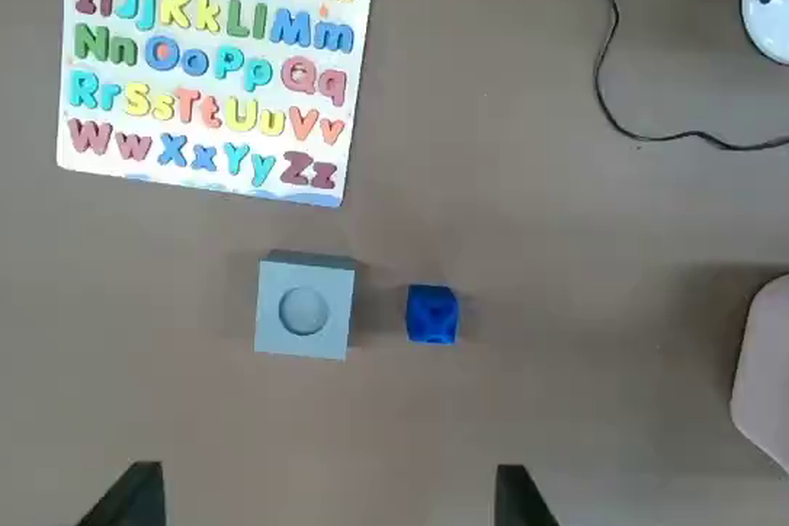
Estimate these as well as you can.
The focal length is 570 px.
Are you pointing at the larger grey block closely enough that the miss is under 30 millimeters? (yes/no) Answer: no
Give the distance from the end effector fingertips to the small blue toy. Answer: 399 millimeters
